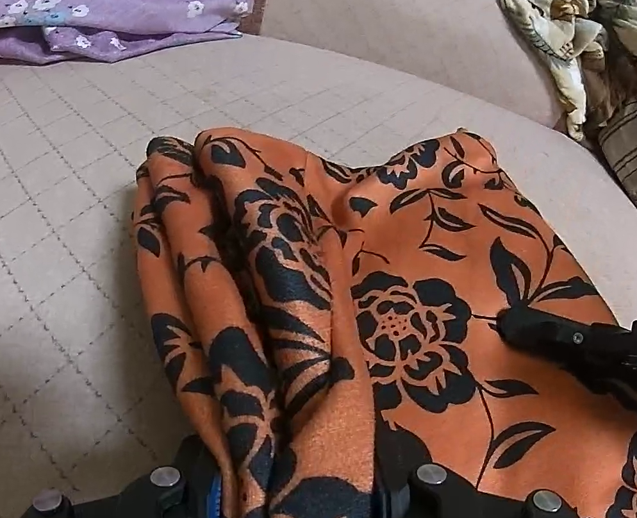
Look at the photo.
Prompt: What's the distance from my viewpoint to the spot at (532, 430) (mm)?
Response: Approximately 136mm.

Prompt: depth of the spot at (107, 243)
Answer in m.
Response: Approximately 0.184m.

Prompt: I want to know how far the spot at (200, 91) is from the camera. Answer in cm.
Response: Approximately 31.8cm.

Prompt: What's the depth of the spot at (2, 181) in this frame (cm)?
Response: Approximately 18.7cm.

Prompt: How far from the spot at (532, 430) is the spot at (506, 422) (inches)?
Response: Approximately 0.5in.

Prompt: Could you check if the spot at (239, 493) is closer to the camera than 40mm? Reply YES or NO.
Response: NO.

